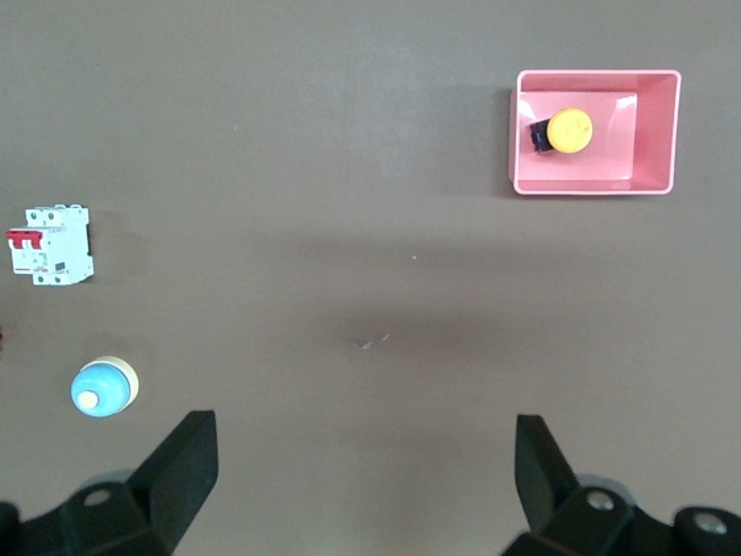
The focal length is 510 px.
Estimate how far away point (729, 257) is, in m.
0.536
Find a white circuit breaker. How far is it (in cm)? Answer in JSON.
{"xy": [53, 244], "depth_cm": 49.1}
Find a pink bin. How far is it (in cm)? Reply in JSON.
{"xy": [658, 136], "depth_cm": 47.2}
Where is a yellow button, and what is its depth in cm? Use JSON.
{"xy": [569, 129], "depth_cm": 44.0}
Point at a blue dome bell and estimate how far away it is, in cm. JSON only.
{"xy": [103, 388], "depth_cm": 53.7}
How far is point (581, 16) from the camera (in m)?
0.501
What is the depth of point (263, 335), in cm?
55.9
